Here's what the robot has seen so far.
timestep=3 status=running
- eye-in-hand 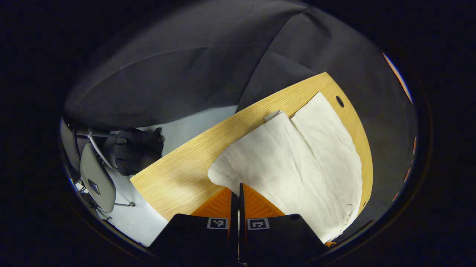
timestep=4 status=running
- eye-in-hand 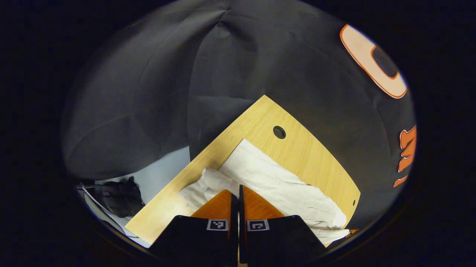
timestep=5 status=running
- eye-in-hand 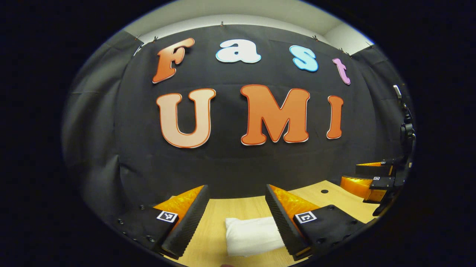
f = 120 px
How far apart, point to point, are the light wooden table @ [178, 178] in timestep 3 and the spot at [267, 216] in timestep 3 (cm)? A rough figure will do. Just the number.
13
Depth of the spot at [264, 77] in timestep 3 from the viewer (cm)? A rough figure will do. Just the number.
51
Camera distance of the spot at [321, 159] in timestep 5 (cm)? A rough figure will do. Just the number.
66
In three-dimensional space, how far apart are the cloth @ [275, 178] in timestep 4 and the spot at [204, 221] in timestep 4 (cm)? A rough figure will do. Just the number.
29
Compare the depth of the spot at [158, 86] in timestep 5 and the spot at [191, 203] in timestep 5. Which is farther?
spot at [158, 86] in timestep 5
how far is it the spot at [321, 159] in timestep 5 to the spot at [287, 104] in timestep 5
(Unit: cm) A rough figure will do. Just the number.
50
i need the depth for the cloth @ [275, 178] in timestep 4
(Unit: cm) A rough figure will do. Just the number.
31
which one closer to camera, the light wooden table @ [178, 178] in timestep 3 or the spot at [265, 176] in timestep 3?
light wooden table @ [178, 178] in timestep 3
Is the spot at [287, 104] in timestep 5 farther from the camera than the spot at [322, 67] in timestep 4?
yep
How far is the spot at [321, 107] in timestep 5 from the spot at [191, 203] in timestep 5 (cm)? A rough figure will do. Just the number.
79
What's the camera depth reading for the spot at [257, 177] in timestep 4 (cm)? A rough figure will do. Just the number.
29
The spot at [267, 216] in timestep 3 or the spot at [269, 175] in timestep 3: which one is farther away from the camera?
spot at [269, 175] in timestep 3
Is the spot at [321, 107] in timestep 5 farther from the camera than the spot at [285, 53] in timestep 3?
yep
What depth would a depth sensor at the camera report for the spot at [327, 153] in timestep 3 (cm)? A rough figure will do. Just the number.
22
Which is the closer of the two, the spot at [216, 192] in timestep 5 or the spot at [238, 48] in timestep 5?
spot at [238, 48] in timestep 5
